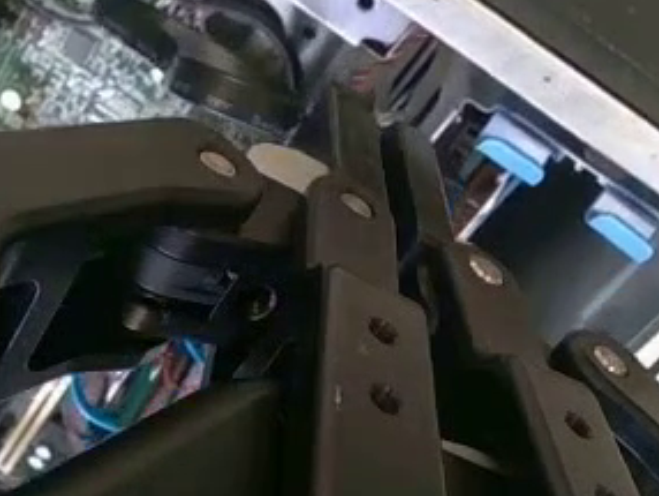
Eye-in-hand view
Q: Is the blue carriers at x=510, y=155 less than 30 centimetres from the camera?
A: Yes
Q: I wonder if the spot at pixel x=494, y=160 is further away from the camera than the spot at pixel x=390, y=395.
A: Yes
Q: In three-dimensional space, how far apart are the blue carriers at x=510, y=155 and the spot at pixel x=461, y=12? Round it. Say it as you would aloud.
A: Four centimetres
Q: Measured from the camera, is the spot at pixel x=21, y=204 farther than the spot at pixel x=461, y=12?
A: No
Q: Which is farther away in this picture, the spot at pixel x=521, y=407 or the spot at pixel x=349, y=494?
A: The spot at pixel x=521, y=407
